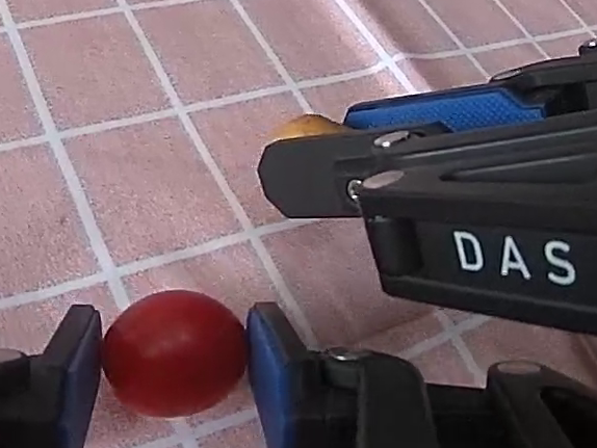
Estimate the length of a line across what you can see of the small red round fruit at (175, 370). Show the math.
True span ≈ 2.5 cm
Endpoints: (167, 290), (180, 416)
Apparent span = √((180 − 167)² + (416 − 290)²) = 127 px
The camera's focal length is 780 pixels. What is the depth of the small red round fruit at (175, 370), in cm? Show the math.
Distance from the camera = focal length × true span ÷ apparent span = 780 × 2.5 ÷ 127 = 15.4 cm
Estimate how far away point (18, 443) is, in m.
0.100
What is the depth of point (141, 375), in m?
0.142
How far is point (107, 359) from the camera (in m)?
0.147
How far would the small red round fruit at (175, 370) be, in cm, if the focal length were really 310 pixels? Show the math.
Distance from the camera = focal length × true span ÷ apparent span = 310 × 2.5 ÷ 127 = 6.1 cm
